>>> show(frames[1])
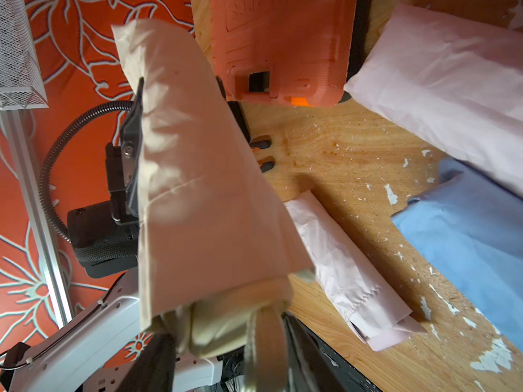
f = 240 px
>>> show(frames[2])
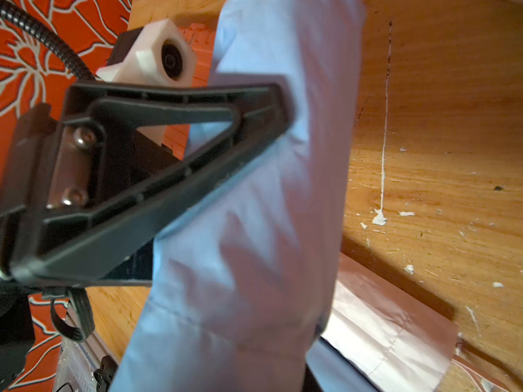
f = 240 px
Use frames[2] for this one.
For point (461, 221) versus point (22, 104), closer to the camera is point (461, 221).
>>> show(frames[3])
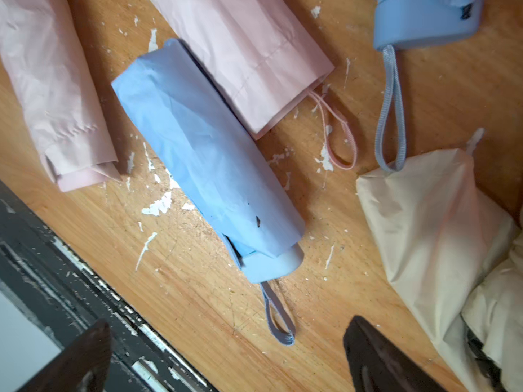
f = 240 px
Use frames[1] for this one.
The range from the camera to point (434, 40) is 17 cm.
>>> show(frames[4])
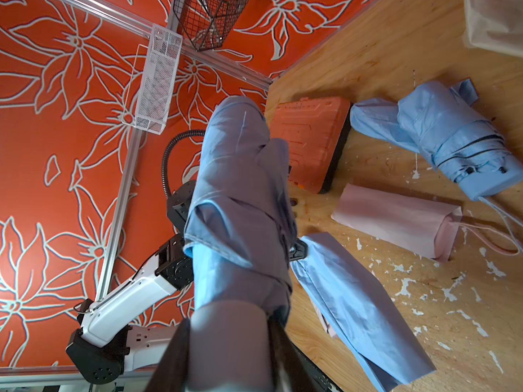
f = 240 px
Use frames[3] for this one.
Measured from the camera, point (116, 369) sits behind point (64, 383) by 21 cm.
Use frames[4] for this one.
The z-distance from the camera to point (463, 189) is 33 cm.
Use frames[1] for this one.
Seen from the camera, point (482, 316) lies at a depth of 22 cm.
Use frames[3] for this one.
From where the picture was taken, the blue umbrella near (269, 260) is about 17 cm away.
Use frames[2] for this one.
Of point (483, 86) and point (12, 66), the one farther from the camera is point (12, 66).
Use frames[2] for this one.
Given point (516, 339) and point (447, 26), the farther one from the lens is point (447, 26).
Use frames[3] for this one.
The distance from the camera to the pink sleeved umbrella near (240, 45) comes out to 15 cm.
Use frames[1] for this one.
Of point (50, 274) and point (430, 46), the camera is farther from point (50, 274).
